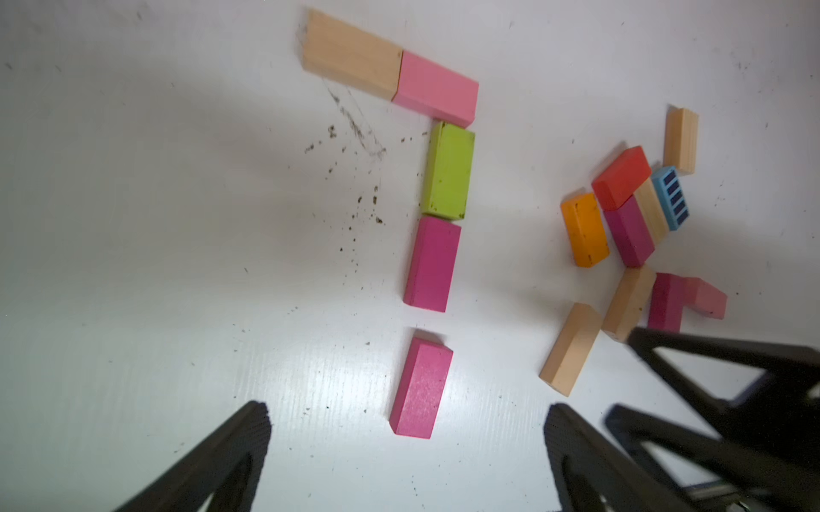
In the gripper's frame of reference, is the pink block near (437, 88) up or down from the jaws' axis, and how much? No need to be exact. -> Up 9 centimeters.
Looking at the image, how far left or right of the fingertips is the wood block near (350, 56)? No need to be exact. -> Left 4 centimeters.
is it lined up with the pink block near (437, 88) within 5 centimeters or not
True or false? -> False.
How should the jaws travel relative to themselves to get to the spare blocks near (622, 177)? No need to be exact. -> Right 20 centimeters, then up 3 centimeters, then forward 20 centimeters.
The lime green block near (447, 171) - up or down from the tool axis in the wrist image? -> Up.
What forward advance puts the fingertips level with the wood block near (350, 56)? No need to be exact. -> 15 centimeters.
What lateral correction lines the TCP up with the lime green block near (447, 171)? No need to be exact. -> Right 3 centimeters.
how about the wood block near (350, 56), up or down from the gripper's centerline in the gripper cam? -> Up.
